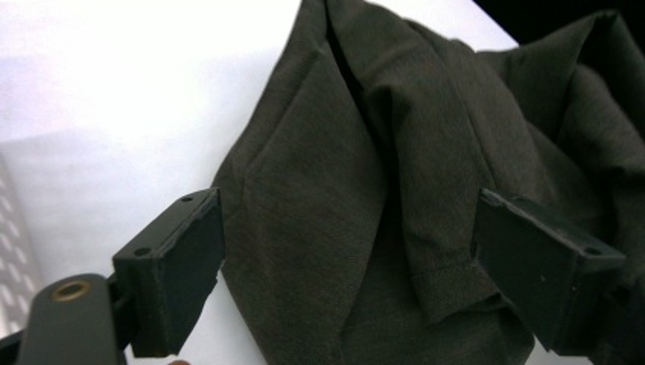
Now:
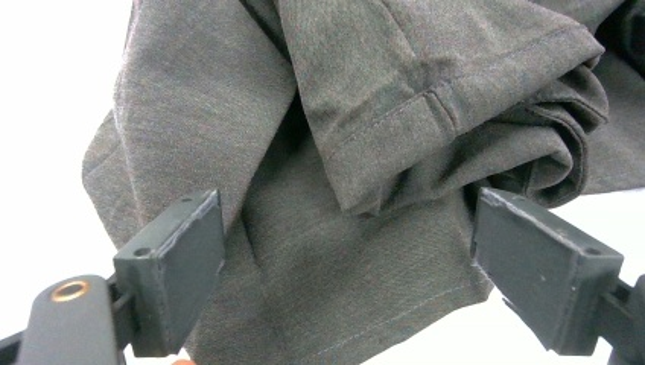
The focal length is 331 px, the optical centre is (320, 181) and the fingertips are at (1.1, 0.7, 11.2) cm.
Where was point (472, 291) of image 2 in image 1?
out of view
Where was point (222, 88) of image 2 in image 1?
[339, 188]
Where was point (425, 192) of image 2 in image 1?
[482, 305]
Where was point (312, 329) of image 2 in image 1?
out of view
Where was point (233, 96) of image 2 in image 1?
[347, 195]
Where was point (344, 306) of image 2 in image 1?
out of view
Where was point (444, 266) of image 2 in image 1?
[482, 359]
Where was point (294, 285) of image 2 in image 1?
[366, 355]
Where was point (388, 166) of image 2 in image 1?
[469, 300]
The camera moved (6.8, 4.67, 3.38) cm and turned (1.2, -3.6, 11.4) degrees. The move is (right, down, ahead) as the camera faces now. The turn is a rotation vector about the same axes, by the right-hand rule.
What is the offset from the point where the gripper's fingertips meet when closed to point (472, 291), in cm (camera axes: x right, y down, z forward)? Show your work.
Same point in image 1: out of view, so can't triangulate
Estimated depth: about 14.8 cm
Right of the camera = (x - centre x) * depth / focal length = (472 - 320) * 14.8 / 331 = 6.8 cm
Down from the camera = (y - centre y) * depth / focal length = (291 - 181) * 14.8 / 331 = 4.9 cm
Offset = (right, down, depth) - fingertips = (6.8, 4.9, 14.8) - (1.1, 0.7, 11.2) = (5.7, 4.2, 3.6) cm
Would closing now pinch that exact spot? no
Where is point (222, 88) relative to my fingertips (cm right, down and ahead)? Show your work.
Same point in image 1: (339, 188)
Lens distortion: small
Corrected for the turn = (339, 188) rotated by (-1.2, 3.6, -11.4) degrees = (362, 189)
Shift in x = 362 - 222 = 140 px
Pixels from centre = 362 - 320 = 42 px
Depth = (focal length * move right - pixels from centre * move ahead) / shift = (331 * 6.8 - 42 * 3.38) / 140 = (2250.8 - 141.96) / 140 = 2108.84 / 140 = 15.1 cm
Right of the camera = (x - centre x) * depth / focal length = (222 - 320) * 15.1 / 331 = -4.5 cm
Down from the camera = (y - centre y) * depth / focal length = (88 - 181) * 15.1 / 331 = -4.2 cm
Offset = (right, down, depth) - fingertips = (-4.5, -4.2, 15.1) - (1.1, 0.7, 11.2) = (-5.6, -4.9, 3.9) cm
Would closing now pinch that exact spot? no
